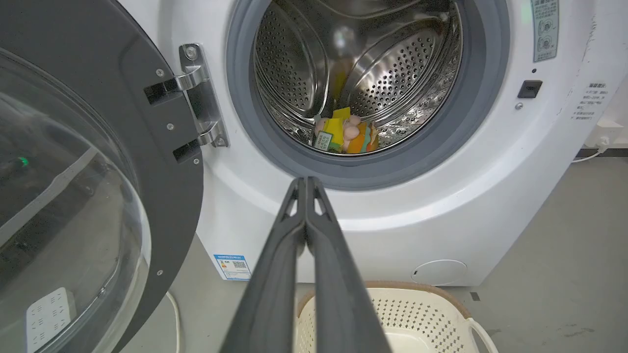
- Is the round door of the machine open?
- Yes, it is open.
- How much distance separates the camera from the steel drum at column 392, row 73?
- 566 millimetres
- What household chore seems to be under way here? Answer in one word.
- Laundry
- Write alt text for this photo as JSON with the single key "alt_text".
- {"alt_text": "A gripper's view of an open white front-loading machine with a few colourful items in its metal drum and a cream basket on the floor below."}
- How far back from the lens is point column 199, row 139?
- 314 millimetres
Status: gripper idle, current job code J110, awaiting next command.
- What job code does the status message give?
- The job code is J110.
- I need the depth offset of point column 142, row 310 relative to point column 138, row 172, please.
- 49 millimetres
